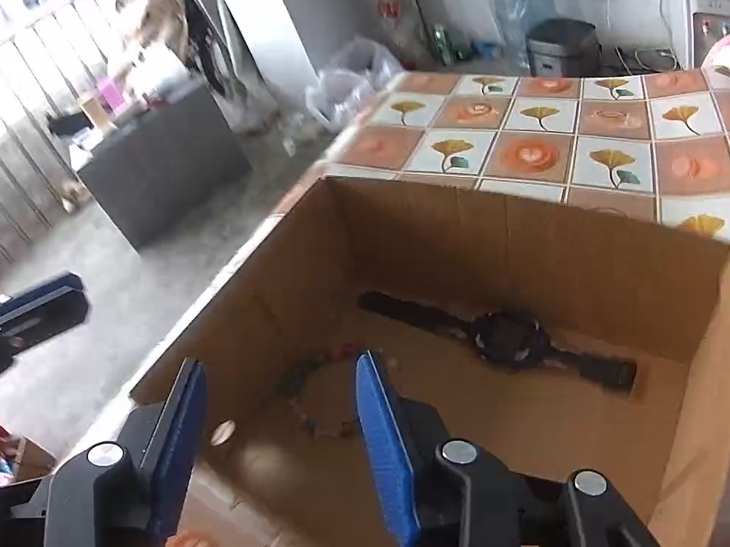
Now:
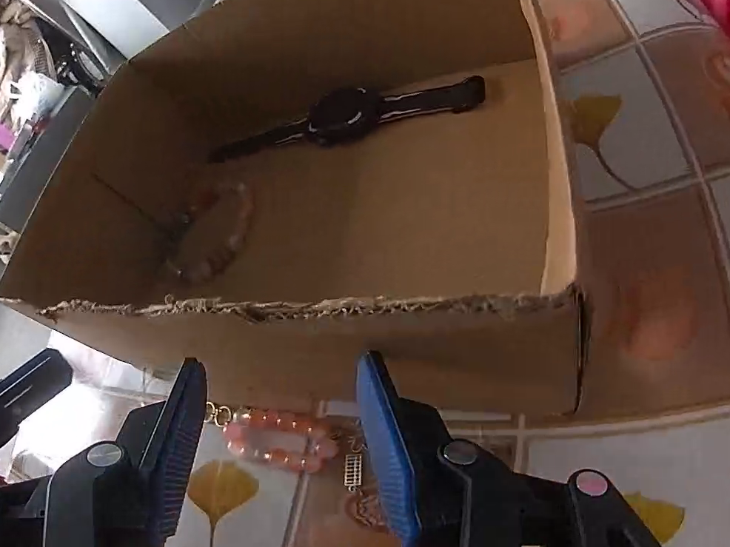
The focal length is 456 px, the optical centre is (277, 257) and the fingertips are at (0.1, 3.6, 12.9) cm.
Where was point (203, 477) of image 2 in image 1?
out of view
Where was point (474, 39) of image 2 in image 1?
[646, 324]
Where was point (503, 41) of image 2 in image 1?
[666, 336]
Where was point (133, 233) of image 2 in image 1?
[266, 353]
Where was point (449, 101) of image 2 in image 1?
[602, 376]
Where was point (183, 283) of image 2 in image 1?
[304, 431]
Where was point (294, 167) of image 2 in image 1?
[446, 364]
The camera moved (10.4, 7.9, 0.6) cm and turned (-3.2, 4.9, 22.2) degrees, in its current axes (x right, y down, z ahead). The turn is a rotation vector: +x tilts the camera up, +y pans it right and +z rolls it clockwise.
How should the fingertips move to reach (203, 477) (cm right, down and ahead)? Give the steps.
Match in image 1: out of view, so can't triangulate
Depth by eye ≈ 23.5 cm
Right of the camera ≈ -4.2 cm
Down from the camera ≈ 12.4 cm
From the fingertips = (right, down, depth) − fingertips = (-4.2, 12.4, 23.5) − (0.1, 3.6, 12.9) = (-4.3, 8.8, 10.6) cm
Is that point where the fingertips would close? no
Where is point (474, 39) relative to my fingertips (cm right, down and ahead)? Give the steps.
Match in image 1: (646, 324)
Lens distortion: too large to triangulate
Depth by eye ≈ 25.1 cm
Right of the camera ≈ 12.8 cm
Down from the camera ≈ -14.2 cm
From the fingertips = (right, down, depth) − fingertips = (12.8, -14.2, 25.1) − (0.1, 3.6, 12.9) = (12.7, -17.8, 12.2) cm
Is that point where the fingertips would close? no
